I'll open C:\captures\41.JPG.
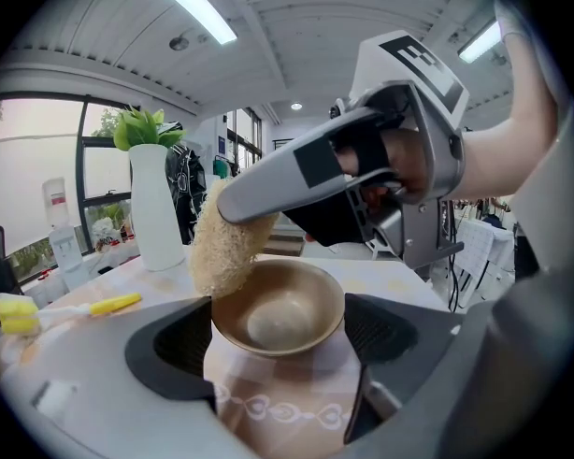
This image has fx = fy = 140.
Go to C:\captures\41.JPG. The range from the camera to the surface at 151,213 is 0.19 m.
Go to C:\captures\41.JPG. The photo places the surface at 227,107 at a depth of 2.18 m.
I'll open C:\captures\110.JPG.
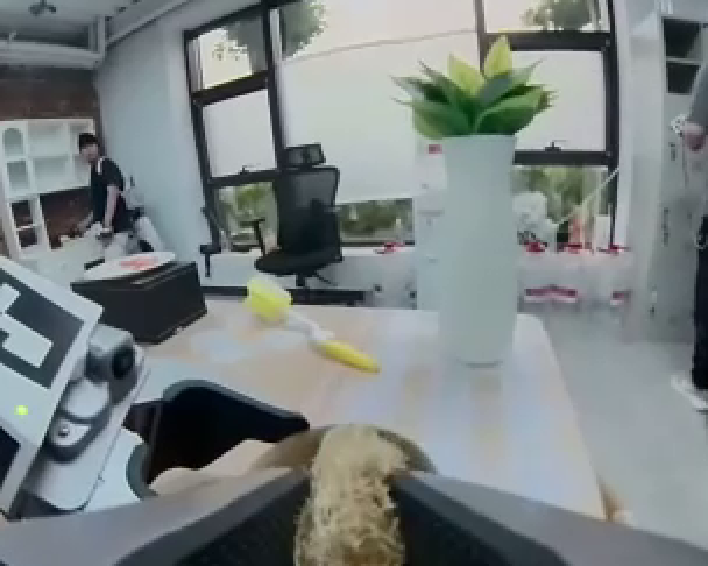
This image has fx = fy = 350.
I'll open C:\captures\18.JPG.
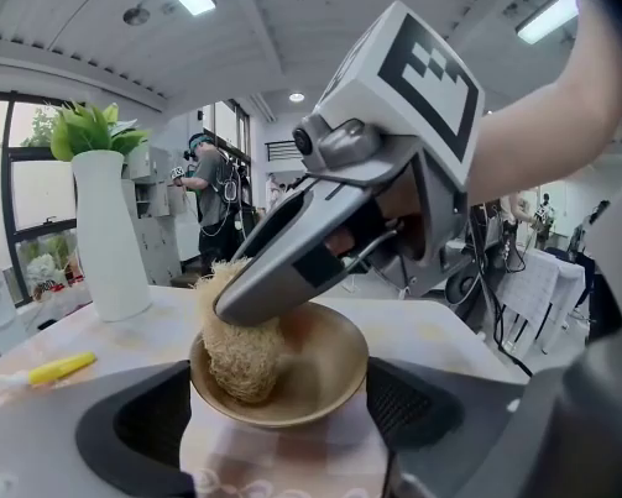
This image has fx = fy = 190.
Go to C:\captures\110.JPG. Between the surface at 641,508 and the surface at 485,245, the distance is 1.30 m.
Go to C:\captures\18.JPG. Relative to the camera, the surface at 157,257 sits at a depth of 1.86 m.
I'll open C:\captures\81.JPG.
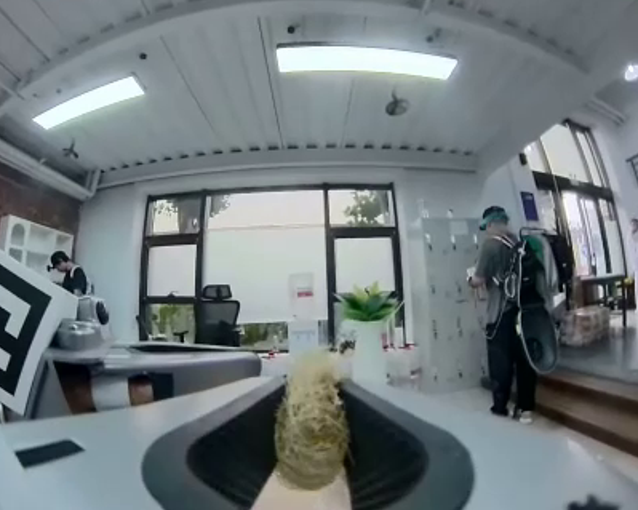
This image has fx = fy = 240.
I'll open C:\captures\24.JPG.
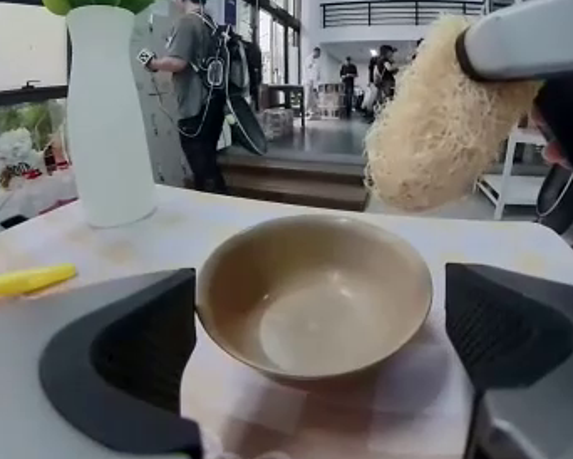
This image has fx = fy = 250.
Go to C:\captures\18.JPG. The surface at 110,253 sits 0.16 m from the camera.
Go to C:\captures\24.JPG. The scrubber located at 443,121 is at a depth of 0.09 m.
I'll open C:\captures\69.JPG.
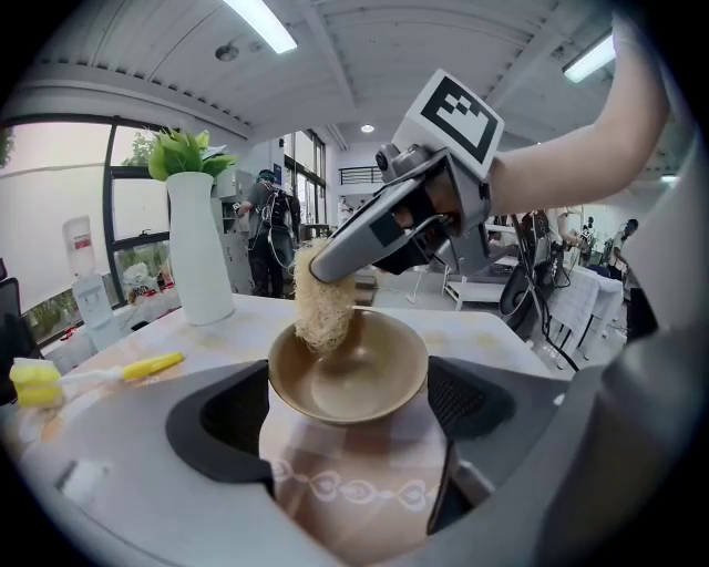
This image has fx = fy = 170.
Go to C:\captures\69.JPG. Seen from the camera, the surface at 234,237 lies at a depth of 1.96 m.
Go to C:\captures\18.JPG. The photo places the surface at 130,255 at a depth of 0.20 m.
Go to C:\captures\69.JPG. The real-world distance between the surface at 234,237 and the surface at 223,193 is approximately 0.60 m.
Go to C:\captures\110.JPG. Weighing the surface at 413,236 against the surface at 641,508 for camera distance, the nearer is the surface at 641,508.
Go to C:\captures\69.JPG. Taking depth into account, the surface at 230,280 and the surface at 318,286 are 2.43 m apart.
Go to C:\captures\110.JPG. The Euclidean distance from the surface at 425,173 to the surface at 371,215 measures 0.84 m.
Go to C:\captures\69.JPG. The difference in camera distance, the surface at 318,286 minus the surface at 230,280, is -1.83 m.
